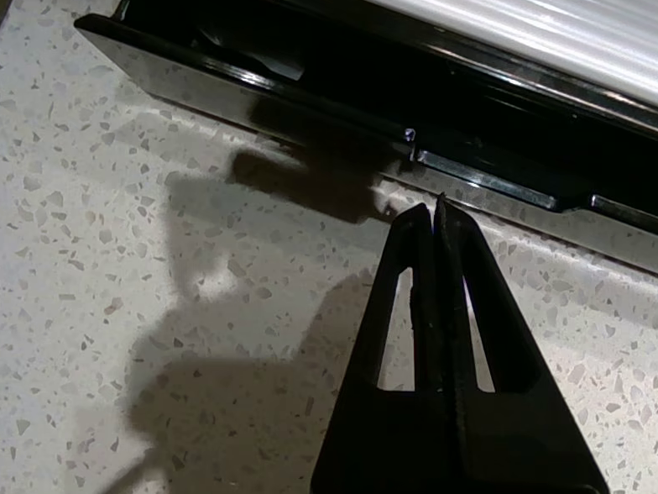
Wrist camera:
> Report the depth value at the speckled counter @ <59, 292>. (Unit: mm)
184 millimetres.
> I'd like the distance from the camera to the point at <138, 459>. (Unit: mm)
178 millimetres.
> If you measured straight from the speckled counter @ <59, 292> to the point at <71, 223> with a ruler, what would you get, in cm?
2.2 centimetres.
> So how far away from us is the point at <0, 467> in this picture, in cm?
18.0 centimetres.
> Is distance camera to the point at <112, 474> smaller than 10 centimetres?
No.
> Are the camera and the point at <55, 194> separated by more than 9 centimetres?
Yes.
